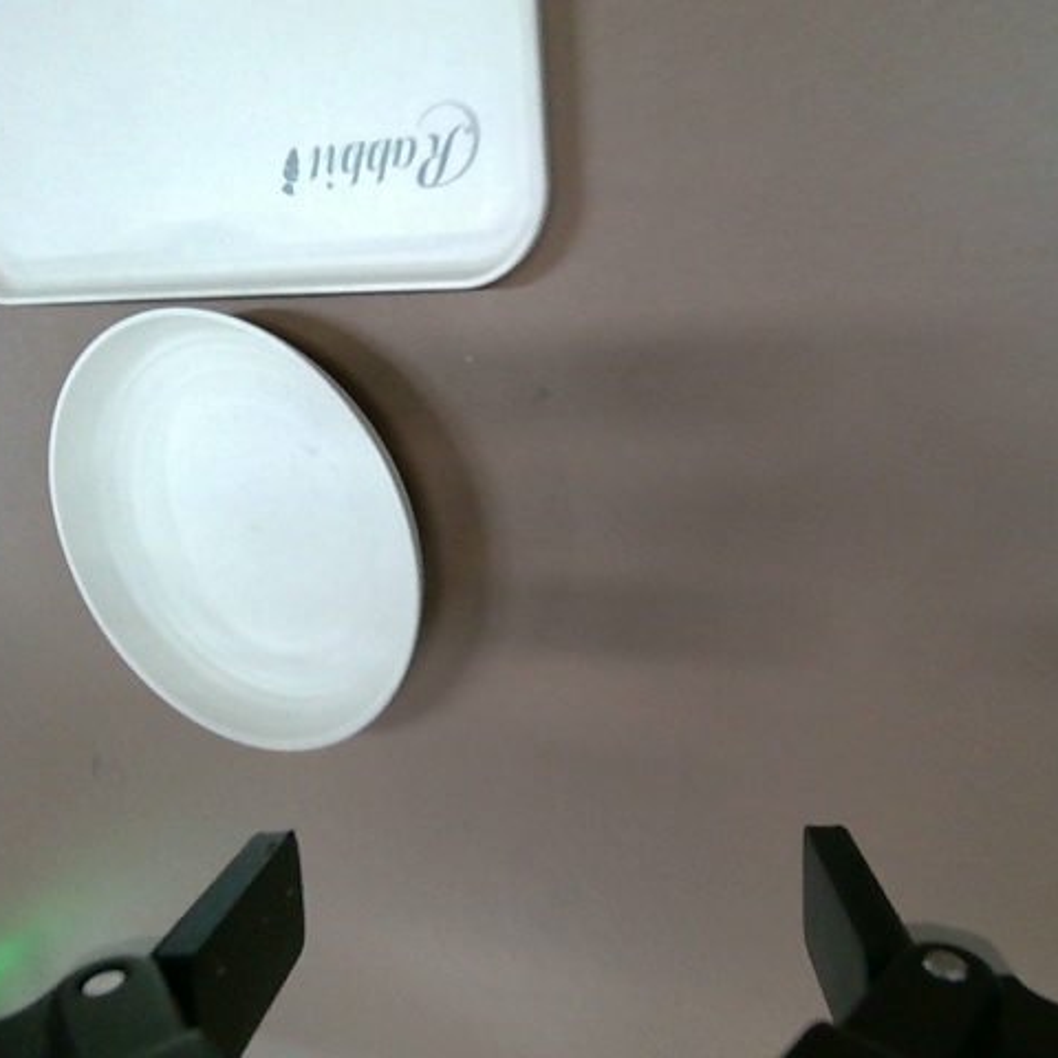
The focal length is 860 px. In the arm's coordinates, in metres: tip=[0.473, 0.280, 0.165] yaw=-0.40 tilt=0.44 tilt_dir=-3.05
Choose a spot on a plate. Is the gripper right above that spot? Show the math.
Plate: pixel (239, 538)
Where the gripper would land: (744, 569)
Error right in the picture ≈ -0.230 m
Error up in the picture ≈ -0.014 m (measured in the arm's xy plane; from this camera angle, the point appears above the landing spot)
Picture right, in the arm's axes = (cos(yaw), sin(yaw)) = (cos(-0.40), sin(-0.40)) = (0.921, -0.389)
Picture up, in the arm's axes = (-sin(yaw), cos(yaw)) = (0.389, 0.921)
Move = error right × picture right + error up × picture up = -0.230 × (0.921, -0.389) + (-0.014) × (0.389, 0.921) = (-0.217, 0.077) m
Goal = tip + move = (0.473, 0.280) + (-0.217, 0.077) = (0.256, 0.357) m
Length of the move = √((-0.217)² + 0.077²) = 0.230 m
Lined up (within 0.02 m)? 0.230 ≥ 0.02, so no
